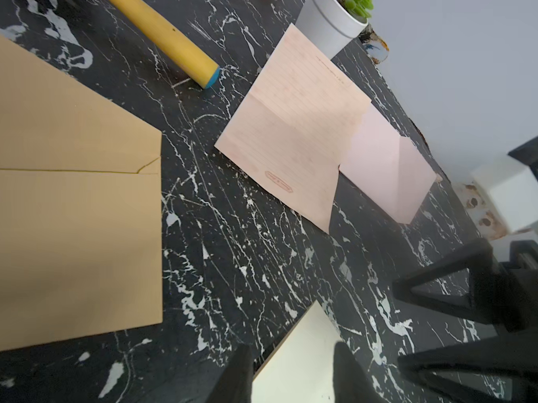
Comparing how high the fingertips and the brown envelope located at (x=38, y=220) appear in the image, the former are lower.
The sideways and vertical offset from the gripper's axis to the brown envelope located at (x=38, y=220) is 14 cm left and 2 cm up.
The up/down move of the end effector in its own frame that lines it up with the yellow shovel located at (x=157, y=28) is 11 cm up.
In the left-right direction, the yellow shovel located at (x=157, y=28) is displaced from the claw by 12 cm left.
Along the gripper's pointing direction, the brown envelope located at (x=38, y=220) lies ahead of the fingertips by 6 cm.
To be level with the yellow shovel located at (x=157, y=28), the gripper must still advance 20 cm.
